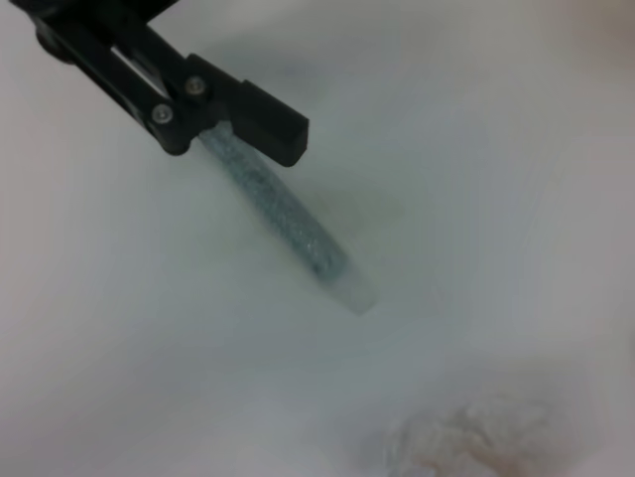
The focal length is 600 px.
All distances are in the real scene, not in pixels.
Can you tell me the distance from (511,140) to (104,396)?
0.18m

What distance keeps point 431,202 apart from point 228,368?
9.9 cm

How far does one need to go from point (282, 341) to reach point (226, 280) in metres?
0.03

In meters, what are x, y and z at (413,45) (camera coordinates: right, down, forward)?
(0.037, -0.082, 0.254)

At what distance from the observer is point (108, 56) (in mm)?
149

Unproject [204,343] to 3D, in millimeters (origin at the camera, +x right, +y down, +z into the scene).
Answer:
(-45, 39, 227)

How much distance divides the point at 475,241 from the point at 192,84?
0.12m

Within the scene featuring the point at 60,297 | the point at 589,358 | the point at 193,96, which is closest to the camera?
the point at 193,96

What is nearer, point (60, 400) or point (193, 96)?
point (193, 96)

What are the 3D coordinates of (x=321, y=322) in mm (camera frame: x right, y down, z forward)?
(-1, 31, 224)

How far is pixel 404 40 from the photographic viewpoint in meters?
0.26

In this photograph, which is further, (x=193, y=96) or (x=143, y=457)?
(x=143, y=457)

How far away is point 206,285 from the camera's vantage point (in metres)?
0.23

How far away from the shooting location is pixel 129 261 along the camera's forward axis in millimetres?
240

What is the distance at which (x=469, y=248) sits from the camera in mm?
225

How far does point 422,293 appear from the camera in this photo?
0.729ft

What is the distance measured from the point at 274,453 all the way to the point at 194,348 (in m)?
0.05

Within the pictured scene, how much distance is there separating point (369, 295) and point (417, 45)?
4.28 inches

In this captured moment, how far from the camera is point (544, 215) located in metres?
0.23

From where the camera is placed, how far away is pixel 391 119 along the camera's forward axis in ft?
0.80

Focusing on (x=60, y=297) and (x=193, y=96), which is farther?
(x=60, y=297)

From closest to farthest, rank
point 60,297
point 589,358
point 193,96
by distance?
point 193,96 → point 589,358 → point 60,297

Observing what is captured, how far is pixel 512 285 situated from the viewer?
0.718ft
